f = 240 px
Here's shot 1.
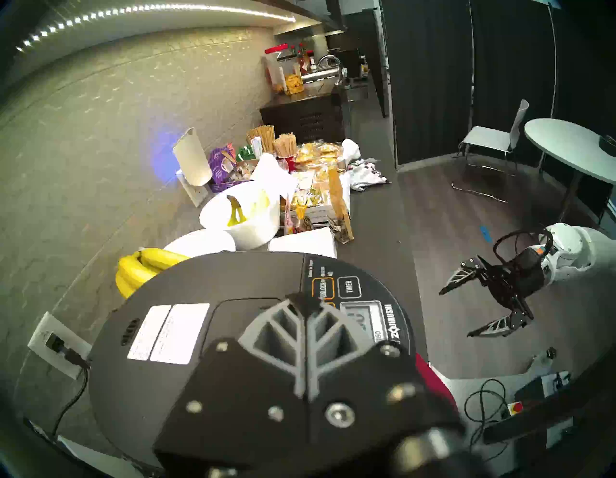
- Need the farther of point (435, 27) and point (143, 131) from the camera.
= point (435, 27)
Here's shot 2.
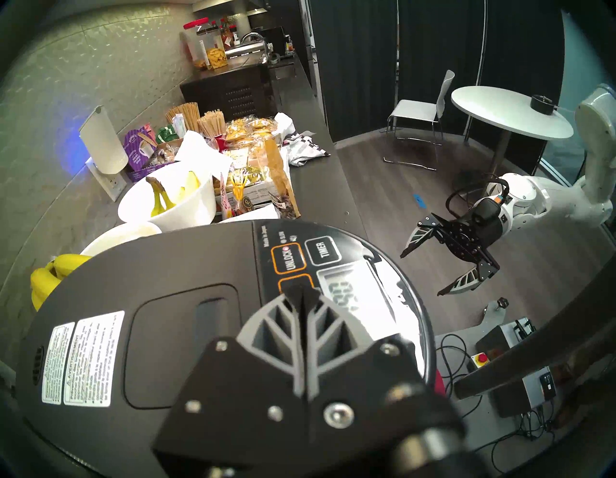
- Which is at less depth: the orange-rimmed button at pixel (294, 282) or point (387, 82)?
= orange-rimmed button at pixel (294, 282)
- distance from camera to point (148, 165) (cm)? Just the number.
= 64.6
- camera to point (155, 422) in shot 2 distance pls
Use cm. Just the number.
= 8.0
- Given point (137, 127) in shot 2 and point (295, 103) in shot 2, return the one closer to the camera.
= point (137, 127) in shot 2
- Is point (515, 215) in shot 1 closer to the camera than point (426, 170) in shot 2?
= yes
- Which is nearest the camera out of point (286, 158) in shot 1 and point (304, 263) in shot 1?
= point (304, 263) in shot 1
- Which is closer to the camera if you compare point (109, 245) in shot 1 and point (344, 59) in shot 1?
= point (109, 245) in shot 1
